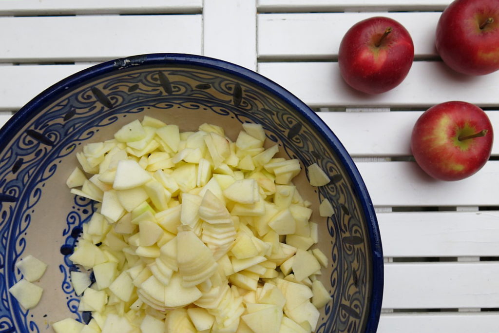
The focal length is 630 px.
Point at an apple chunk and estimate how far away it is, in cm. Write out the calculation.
Location: (26, 293)
Edge pixels: (12, 286), (39, 301)
Apparent span = √((39 − 12)² + (301 − 286)²) = 31 px
Actual span ≈ 2.7 cm
Distance = focal length × actual span / apparent span = 630 × 2.7 / 31 = 54.9 cm
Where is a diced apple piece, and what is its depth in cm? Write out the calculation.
Location: (180, 293)
Edge pixels: (164, 290), (200, 296)
Apparent span = √((200 − 164)² + (296 − 290)²) = 36 px
Actual span ≈ 2.9 cm
Distance = focal length × actual span / apparent span = 630 × 2.9 / 36 = 50.8 cm
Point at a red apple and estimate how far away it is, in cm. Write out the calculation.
Location: (452, 141)
Edge pixels: (415, 160), (489, 121)
Apparent span = √((489 − 415)² + (160 − 121)²) = 84 px
Actual span ≈ 7.4 cm
Distance = focal length × actual span / apparent span = 630 × 7.4 / 84 = 55.5 cm
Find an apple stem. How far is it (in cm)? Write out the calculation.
Location: (473, 136)
Edge pixels: (457, 139), (488, 131)
Apparent span = √((488 − 457)² + (139 − 131)²) = 32 px
Actual span ≈ 2.7 cm
Distance = focal length × actual span / apparent span = 630 × 2.7 / 32 = 53.2 cm
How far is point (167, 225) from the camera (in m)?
0.52
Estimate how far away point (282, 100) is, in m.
0.50
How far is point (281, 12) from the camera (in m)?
0.59
